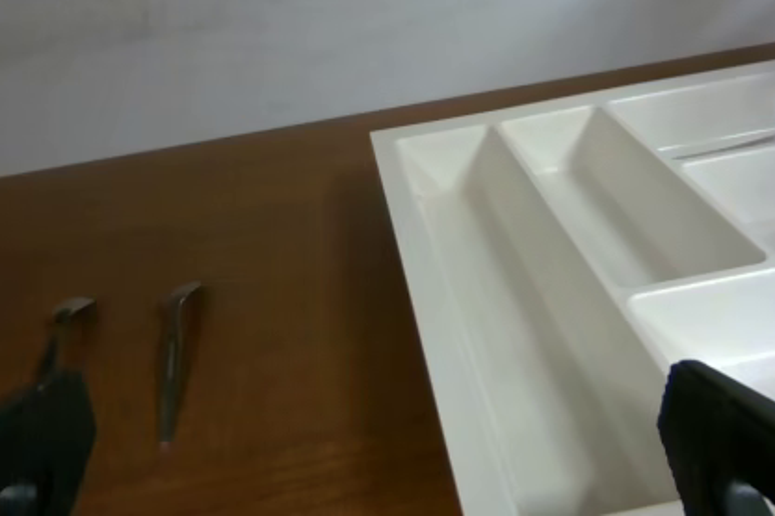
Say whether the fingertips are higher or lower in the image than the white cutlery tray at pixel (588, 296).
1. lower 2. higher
1. lower

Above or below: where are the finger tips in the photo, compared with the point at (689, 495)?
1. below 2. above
2. above

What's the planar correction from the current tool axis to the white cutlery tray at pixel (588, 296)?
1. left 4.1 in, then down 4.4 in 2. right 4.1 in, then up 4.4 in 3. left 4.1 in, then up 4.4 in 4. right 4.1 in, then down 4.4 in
4. right 4.1 in, then down 4.4 in

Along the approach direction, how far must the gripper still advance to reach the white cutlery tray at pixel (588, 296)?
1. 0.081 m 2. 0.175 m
2. 0.175 m

